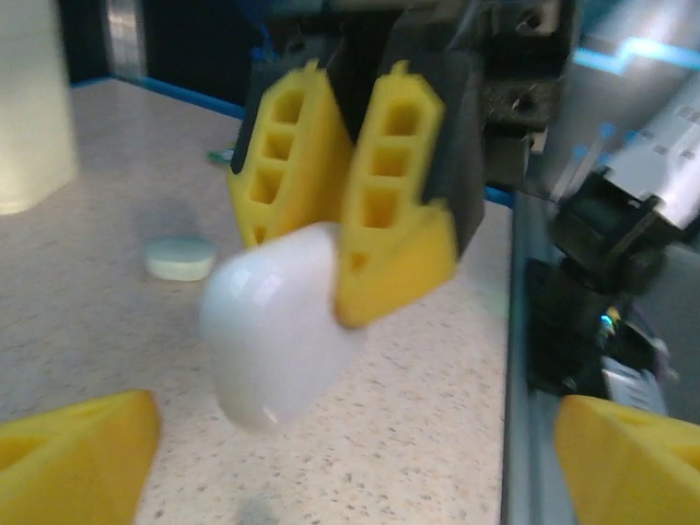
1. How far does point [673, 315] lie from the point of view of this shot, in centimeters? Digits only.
49.6
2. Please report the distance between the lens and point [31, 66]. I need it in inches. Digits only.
14.6
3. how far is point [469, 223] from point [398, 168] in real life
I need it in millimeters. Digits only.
24
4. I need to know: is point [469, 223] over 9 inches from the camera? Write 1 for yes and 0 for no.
0
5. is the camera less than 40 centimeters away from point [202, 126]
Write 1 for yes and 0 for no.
0
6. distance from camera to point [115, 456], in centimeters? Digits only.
7.7
